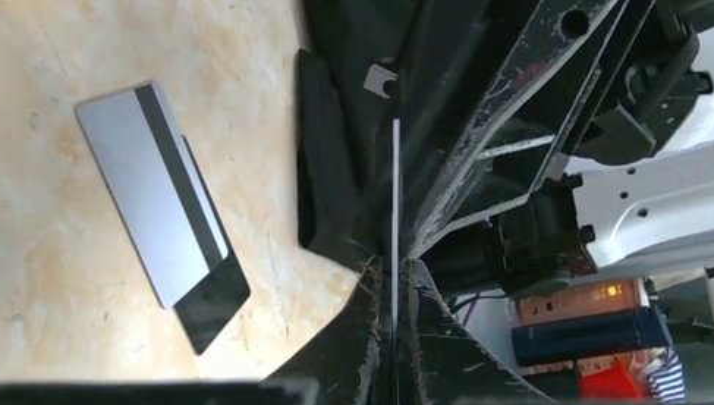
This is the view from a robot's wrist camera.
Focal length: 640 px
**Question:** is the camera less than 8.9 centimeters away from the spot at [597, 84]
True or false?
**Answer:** false

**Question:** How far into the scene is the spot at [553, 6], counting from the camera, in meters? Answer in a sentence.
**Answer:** The camera sees the spot at [553, 6] at a depth of 0.174 meters.

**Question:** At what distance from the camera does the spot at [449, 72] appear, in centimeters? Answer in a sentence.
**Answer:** The distance between the lens and the spot at [449, 72] is 17.2 centimeters.

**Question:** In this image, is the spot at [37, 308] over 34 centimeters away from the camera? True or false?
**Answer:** false

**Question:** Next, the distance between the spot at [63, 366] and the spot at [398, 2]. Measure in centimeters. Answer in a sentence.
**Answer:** The real-world distance between the spot at [63, 366] and the spot at [398, 2] is approximately 35.6 centimeters.

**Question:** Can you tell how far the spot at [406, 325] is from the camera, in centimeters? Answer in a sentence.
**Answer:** From the viewpoint of this photo, the spot at [406, 325] is 10.2 centimeters away.

